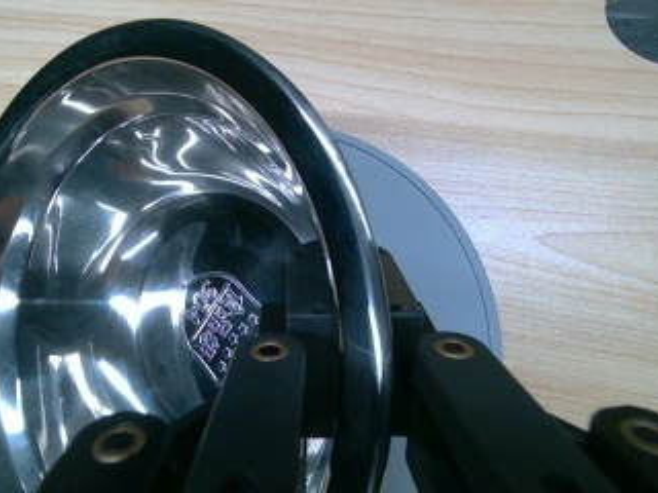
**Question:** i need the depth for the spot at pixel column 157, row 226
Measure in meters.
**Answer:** 0.160 meters

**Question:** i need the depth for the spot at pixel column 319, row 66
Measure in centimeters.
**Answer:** 18.4 centimeters

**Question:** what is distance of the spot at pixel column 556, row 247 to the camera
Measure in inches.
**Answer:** 6.3 inches

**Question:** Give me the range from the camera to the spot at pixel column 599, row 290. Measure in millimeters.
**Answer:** 154 millimeters

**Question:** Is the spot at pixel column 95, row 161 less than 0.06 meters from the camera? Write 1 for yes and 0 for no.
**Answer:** 0

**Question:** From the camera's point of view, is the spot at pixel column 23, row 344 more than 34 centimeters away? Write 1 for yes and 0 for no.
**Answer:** 0

